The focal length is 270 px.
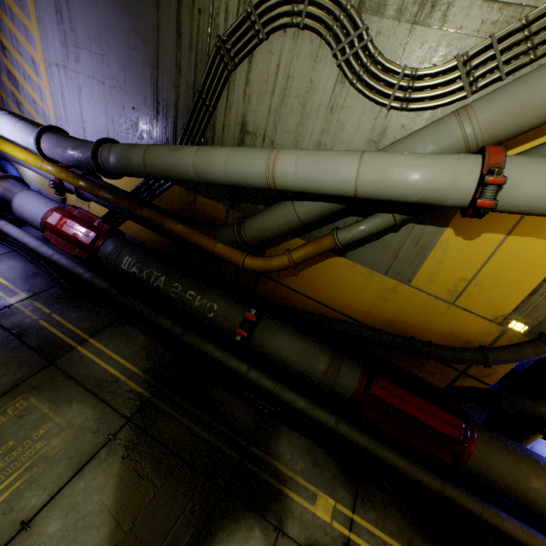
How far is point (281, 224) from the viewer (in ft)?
13.0

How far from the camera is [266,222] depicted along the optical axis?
4.05 metres

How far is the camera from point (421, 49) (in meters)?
3.09

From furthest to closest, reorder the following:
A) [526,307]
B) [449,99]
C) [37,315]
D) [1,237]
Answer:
[1,237]
[37,315]
[526,307]
[449,99]

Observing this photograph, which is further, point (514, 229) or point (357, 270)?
point (357, 270)

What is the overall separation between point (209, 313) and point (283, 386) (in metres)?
1.72

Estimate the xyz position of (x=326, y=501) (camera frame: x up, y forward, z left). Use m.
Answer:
(-2.83, 3.39, -0.66)

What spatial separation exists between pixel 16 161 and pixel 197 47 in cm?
511

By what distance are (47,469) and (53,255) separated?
153 inches

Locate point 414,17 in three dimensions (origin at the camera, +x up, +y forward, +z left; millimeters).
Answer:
(2810, 3002, -1553)

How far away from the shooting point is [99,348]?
4.32 metres

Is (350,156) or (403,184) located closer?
(403,184)

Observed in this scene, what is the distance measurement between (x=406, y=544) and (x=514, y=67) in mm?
5404

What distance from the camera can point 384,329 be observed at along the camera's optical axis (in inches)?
189

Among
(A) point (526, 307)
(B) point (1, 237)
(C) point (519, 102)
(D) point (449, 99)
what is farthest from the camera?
(B) point (1, 237)

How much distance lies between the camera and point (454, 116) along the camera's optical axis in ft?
8.96

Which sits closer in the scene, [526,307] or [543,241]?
[543,241]

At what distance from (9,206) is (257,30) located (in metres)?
6.31

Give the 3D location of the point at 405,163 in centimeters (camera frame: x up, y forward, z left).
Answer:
(105, 263, -128)

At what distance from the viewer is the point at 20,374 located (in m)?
3.73

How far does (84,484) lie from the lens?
2.99 meters

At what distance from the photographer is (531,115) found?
2.44 meters

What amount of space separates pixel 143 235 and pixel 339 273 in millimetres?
4629
